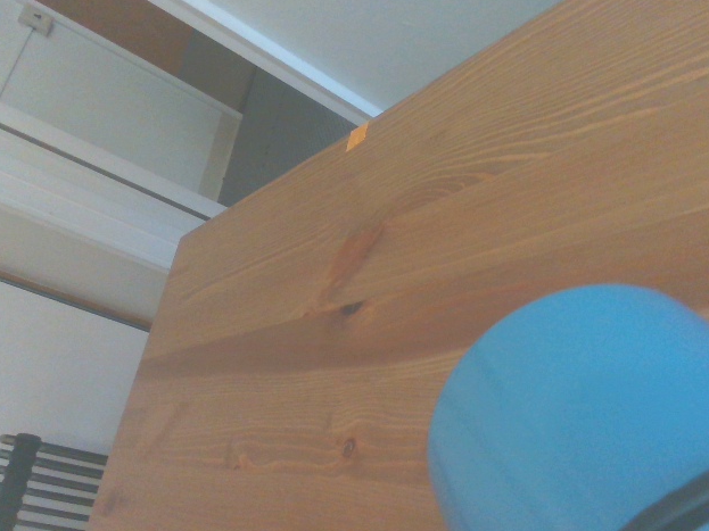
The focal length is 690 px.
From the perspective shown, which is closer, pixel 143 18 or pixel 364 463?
pixel 364 463

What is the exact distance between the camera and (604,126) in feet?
0.88

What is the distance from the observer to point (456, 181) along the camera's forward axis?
0.34 m

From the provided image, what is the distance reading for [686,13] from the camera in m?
0.26

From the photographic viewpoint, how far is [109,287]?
2.07 metres

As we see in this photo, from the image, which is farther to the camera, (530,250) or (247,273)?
(247,273)

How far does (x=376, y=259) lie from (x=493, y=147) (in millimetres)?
87

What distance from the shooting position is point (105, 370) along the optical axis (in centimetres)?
206.7

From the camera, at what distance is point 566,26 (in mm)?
312

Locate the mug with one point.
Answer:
[579,414]

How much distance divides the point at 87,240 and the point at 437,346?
1775 millimetres

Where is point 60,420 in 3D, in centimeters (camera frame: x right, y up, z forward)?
(-83.2, -44.0, 195.7)

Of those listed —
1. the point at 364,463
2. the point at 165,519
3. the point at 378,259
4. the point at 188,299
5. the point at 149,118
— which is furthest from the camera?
the point at 149,118

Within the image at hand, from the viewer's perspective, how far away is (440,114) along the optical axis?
14.59 inches

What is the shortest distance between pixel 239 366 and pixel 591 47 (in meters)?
0.29

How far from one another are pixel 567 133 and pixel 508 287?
6.8 centimetres

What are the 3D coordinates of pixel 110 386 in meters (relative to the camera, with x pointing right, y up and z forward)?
(-0.728, -0.362, 2.062)

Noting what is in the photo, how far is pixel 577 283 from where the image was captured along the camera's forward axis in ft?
0.82
